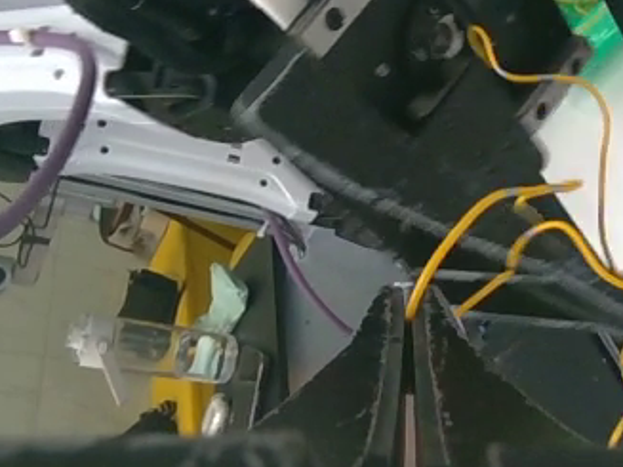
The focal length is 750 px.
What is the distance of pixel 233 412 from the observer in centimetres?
88.6

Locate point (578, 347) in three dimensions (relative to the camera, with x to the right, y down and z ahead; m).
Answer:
(0.175, 0.075, 0.471)

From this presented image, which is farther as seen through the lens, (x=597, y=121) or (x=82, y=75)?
(x=597, y=121)

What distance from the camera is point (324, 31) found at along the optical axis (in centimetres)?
18.1

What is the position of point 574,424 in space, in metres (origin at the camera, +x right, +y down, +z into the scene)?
(0.167, 0.122, 0.459)

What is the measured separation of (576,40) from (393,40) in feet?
0.260

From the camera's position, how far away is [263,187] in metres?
0.547

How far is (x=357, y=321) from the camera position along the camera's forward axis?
778 mm

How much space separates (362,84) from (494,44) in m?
0.048

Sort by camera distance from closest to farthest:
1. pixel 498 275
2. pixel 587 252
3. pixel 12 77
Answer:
1. pixel 587 252
2. pixel 498 275
3. pixel 12 77

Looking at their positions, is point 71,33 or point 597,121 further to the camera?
point 597,121

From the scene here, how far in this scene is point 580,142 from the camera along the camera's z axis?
51.7 centimetres

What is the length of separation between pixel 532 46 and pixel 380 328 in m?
0.145

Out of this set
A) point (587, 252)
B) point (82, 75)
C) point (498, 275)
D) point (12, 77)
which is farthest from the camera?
point (12, 77)

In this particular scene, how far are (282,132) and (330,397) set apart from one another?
0.317 feet

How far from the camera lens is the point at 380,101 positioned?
19.4 centimetres

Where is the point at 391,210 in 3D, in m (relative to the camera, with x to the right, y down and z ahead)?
(0.021, -0.006, 0.191)

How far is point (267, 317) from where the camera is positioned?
91.4 centimetres

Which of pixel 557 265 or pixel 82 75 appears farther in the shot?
pixel 82 75

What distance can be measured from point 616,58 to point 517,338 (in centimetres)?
21.2

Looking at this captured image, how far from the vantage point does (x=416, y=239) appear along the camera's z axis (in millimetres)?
206

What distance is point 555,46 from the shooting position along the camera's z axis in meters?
0.233
